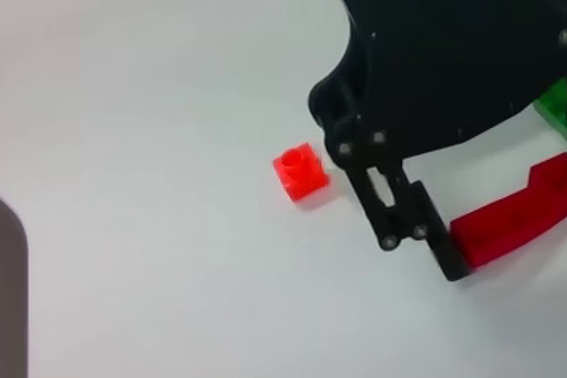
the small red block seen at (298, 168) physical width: 0.6 inches
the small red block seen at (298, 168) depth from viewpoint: 13.6 inches
